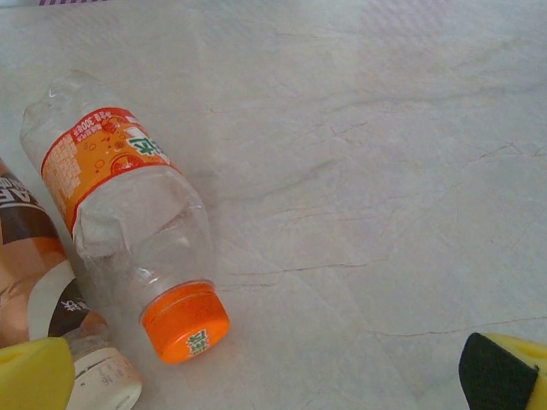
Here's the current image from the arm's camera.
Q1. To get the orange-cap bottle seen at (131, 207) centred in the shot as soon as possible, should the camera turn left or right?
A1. left

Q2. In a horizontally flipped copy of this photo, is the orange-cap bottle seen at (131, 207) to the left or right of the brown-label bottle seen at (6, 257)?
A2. left

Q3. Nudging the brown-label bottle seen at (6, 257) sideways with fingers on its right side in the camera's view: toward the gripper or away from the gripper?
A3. away from the gripper

